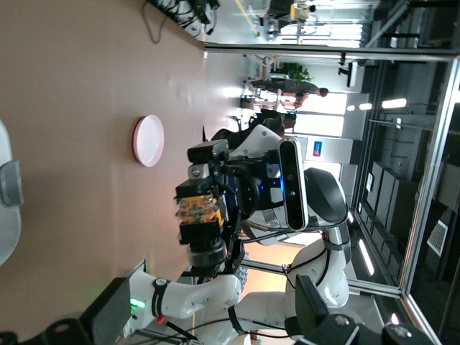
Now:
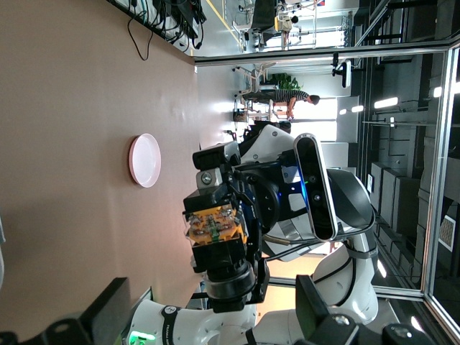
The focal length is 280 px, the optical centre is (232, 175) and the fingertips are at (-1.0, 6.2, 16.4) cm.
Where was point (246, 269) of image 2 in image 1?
[221, 245]
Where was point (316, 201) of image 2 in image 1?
[292, 196]
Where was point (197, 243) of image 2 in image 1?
[183, 222]
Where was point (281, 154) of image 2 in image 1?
[266, 152]
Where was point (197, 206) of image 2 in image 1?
[185, 193]
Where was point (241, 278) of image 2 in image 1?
[215, 252]
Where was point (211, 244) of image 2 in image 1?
[194, 224]
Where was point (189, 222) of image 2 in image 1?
[178, 205]
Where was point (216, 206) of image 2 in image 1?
[200, 195]
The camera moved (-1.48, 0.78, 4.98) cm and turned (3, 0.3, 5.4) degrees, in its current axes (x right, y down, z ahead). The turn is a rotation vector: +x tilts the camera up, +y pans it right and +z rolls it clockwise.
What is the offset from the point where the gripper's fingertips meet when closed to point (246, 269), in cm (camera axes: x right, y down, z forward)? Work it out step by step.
Match in image 1: (221, 245)
Lens distortion: small
Corrected for the turn = (221, 245) rotated by (-3, -0.3, -5.4) degrees = (227, 262)
Parallax in x = 227 - 246 = -19 px
Pixels from centre = 227 - 232 = -5 px
Depth = (focal length * move right - pixels from centre * move ahead) / parallax = (280 * (-1.48) - (-5) * 4.98) / (-19) = (-414.4 - (-24.9)) / (-19) = -389.5 / (-19) = 20.5 cm
Right of the camera = (x - centre x) * depth / focal length = (246 - 232) * 20.5 / 280 = 1.0 cm
Down from the camera = (y - centre y) * depth / focal length = (269 - 175) * 20.5 / 280 = 6.9 cm
From the fingertips = (right, down, depth) - fingertips = (1.0, 6.9, 20.5) - (-1.0, 6.2, 16.4) = (2.0, 0.7, 4.1) cm
If I closed now, would that point be between the fingertips? no
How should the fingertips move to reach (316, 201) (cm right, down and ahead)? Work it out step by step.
Match in image 1: (292, 196)
Lens distortion: small
Corrected for the turn = (292, 196) rotated by (-3, -0.3, -5.4) degrees = (293, 205)
Parallax in x = 293 - 316 = -23 px
Pixels from centre = 293 - 232 = 61 px
Depth = (focal length * move right - pixels from centre * move ahead) / parallax = (280 * (-1.48) - 61 * 4.98) / (-23) = (-414.4 - 303.78) / (-23) = -718.18 / (-23) = 31.2 cm
Right of the camera = (x - centre x) * depth / focal length = (316 - 232) * 31.2 / 280 = 9.4 cm
Down from the camera = (y - centre y) * depth / focal length = (201 - 175) * 31.2 / 280 = 2.9 cm
From the fingertips = (right, down, depth) - fingertips = (9.4, 2.9, 31.2) - (-1.0, 6.2, 16.4) = (10.4, -3.3, 14.8) cm
If I closed now, would that point be between the fingertips? no
